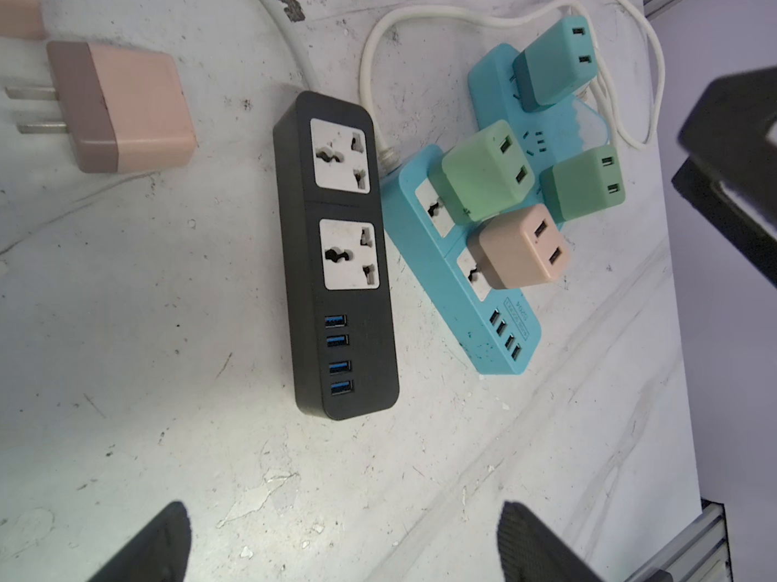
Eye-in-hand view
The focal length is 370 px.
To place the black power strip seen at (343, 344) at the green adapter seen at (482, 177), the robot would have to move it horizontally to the right in the image.
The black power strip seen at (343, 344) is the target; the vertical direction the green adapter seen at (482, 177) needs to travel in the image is down.
